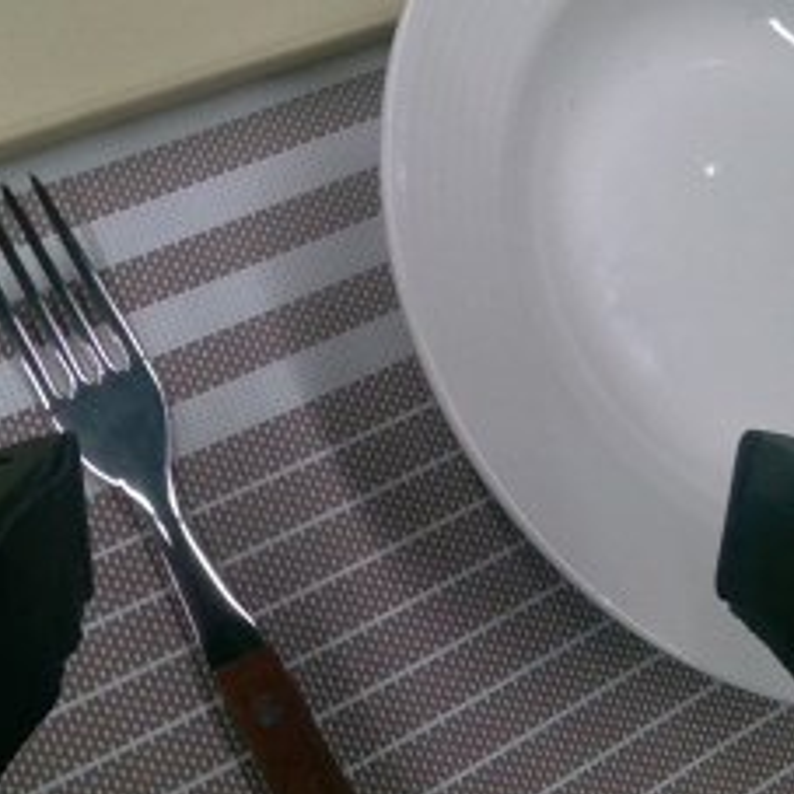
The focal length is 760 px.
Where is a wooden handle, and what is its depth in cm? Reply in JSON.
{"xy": [313, 792], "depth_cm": 15.7}
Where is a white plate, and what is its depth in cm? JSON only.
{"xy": [729, 197], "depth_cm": 19.3}
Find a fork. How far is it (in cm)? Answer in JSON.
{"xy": [92, 376], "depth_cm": 16.5}
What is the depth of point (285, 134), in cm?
18.2
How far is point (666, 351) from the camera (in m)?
0.186
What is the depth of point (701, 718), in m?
0.181
